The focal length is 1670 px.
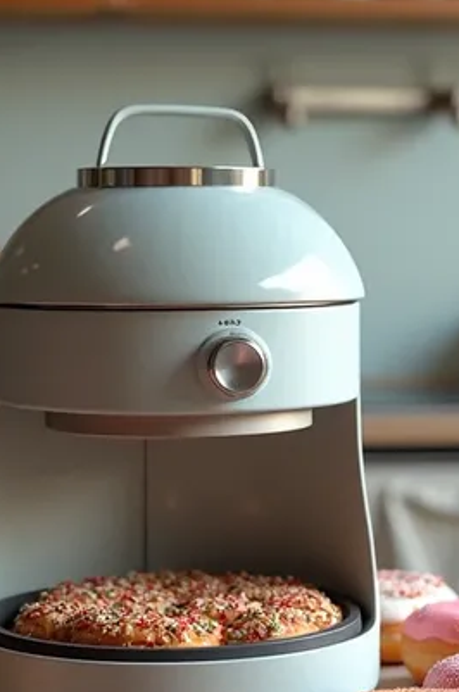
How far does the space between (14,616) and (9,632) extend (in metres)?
0.08

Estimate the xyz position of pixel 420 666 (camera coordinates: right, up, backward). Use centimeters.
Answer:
(16, -26, -137)

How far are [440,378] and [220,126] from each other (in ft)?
2.35

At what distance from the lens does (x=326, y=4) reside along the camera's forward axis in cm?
320

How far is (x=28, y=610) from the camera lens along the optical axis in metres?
1.30

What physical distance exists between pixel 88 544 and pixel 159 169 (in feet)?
1.18

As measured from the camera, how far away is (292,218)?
1301mm

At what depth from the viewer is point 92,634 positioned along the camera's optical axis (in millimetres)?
1225

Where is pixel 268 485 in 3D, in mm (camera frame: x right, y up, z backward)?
(34, -124, -1486)

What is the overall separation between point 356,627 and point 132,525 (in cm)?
27

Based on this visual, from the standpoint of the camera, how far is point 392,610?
4.80ft

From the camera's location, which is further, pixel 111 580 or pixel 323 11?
pixel 323 11

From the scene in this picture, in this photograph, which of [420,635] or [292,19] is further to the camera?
[292,19]

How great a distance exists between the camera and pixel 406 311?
3.59m

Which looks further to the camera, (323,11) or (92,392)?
(323,11)

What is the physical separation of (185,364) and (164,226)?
11cm

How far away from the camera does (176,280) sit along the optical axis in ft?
4.06

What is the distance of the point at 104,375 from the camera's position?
1.24 meters

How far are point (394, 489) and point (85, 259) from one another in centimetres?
168

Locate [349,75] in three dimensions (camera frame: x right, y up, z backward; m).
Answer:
(0.25, 0.57, -3.54)

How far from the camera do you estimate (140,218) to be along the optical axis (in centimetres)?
126

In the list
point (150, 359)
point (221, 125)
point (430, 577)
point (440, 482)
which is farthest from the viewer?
point (221, 125)

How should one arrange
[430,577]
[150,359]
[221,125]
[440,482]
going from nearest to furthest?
[150,359], [430,577], [440,482], [221,125]
